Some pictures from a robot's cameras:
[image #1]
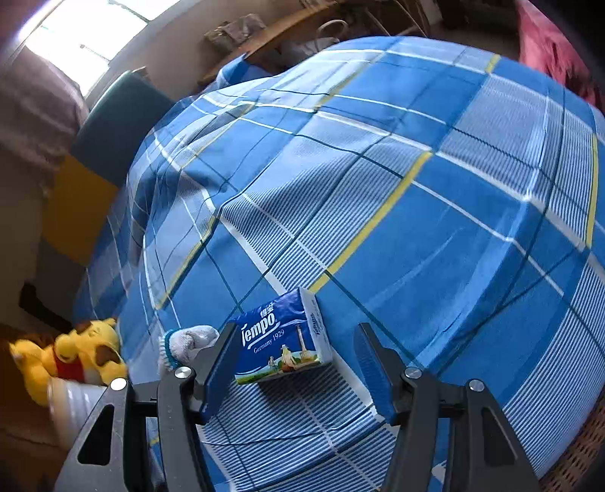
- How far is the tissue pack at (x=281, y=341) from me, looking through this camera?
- I'd say 0.142 m.
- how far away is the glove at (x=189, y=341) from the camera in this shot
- It's roughly 0.172 m from the lens.
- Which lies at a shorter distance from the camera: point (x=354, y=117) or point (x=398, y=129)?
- Point (x=398, y=129), by the look of it.
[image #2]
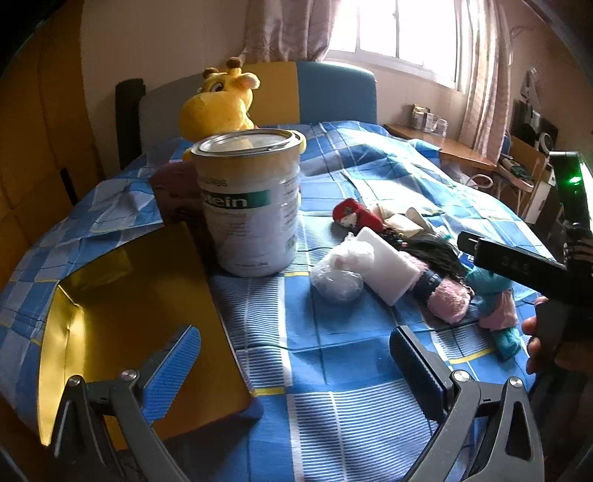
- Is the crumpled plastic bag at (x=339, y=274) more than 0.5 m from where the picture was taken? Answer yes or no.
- no
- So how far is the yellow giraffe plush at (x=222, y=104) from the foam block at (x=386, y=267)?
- Looks like 0.296 m.
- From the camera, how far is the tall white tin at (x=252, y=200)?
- Roughly 0.221 m from the viewpoint.
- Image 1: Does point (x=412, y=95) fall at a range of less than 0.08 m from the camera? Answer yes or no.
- no
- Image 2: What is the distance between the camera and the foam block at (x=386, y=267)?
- Estimated at 0.258 m.
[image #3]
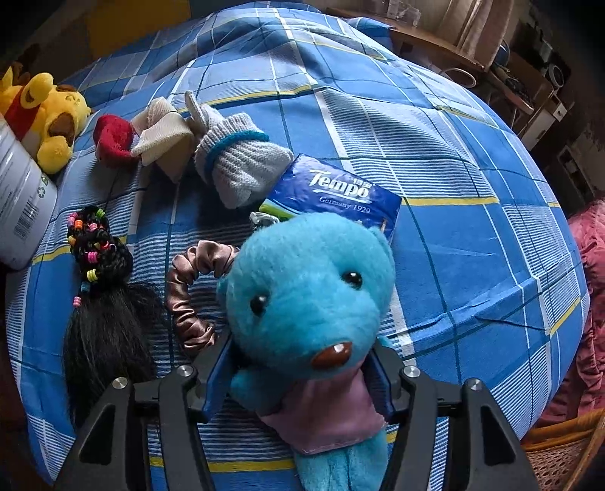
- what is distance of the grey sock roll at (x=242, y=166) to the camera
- Maybe 0.120 m.
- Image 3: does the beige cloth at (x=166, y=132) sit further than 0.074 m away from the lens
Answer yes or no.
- yes
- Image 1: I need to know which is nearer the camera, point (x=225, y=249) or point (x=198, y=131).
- Should be point (x=225, y=249).
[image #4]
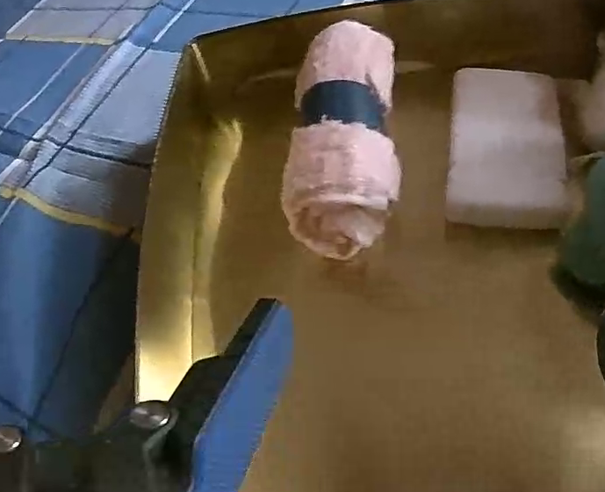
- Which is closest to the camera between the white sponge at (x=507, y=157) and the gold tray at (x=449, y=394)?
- The nearer one is the gold tray.
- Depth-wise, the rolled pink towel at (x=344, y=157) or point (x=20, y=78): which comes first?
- That would be the rolled pink towel at (x=344, y=157).
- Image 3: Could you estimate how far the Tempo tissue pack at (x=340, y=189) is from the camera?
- The Tempo tissue pack at (x=340, y=189) sits about 0.126 m away.
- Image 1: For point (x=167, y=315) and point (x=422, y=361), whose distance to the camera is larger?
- The farther one is point (x=167, y=315).
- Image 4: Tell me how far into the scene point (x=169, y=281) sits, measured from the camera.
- Roughly 0.225 m.
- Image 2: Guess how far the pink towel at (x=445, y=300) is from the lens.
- About 0.225 m from the camera.
